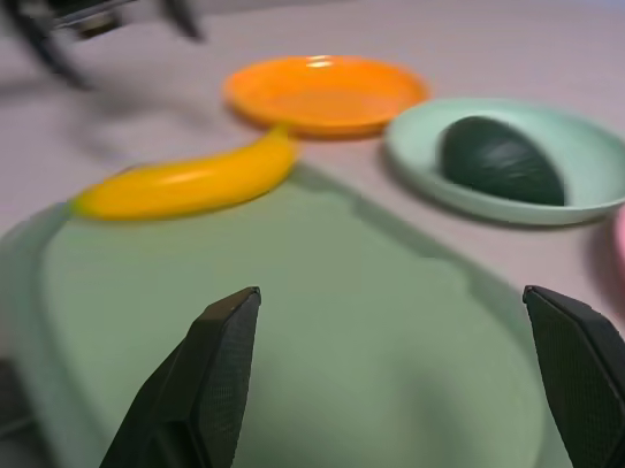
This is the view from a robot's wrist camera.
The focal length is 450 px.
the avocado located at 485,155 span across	4.6 cm
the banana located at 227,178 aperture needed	3.4 cm
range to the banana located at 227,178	29.0 cm
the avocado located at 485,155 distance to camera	28.7 cm
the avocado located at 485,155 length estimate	7.8 cm
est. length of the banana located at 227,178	14.2 cm
